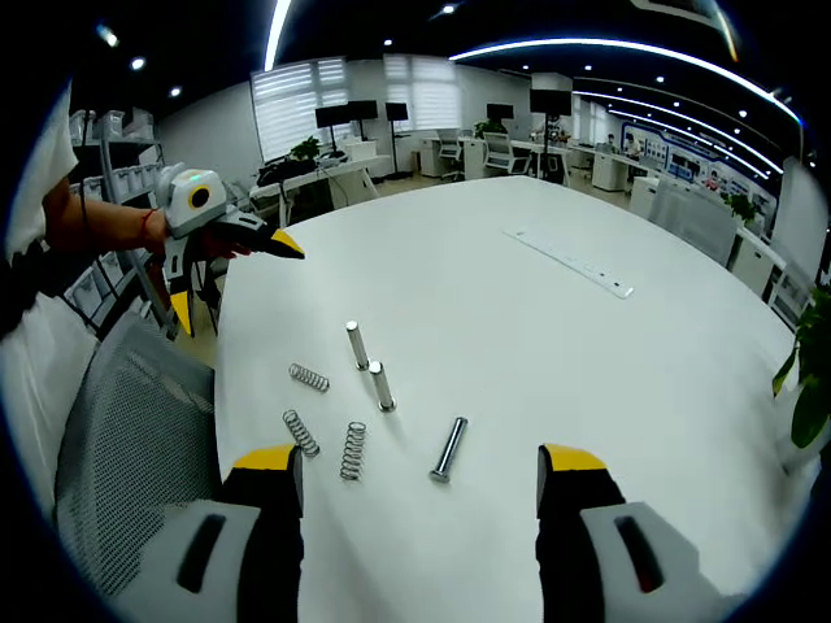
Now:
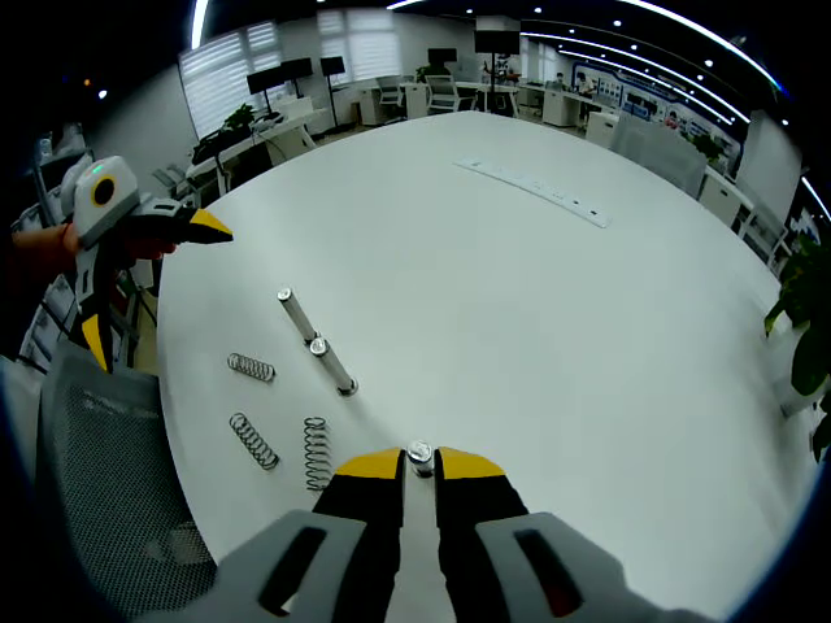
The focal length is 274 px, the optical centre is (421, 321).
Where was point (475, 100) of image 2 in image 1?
[529, 161]
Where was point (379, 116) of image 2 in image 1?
[438, 167]
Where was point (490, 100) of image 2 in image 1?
[543, 161]
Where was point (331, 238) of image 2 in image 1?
[389, 285]
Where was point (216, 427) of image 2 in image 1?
[267, 418]
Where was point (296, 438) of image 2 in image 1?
[338, 436]
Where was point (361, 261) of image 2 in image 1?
[413, 309]
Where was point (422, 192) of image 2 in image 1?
[470, 256]
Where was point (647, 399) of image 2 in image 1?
[637, 447]
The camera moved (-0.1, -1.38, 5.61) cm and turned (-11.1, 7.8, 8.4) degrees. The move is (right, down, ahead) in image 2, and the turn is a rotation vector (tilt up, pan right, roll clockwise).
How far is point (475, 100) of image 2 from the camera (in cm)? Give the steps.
Same point in image 1: (529, 161)
Lens distortion: too large to triangulate
Depth ≈ 264.3 cm
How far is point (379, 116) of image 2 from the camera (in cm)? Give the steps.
Same point in image 1: (438, 167)
Lens distortion: too large to triangulate
Depth ≈ 349.6 cm
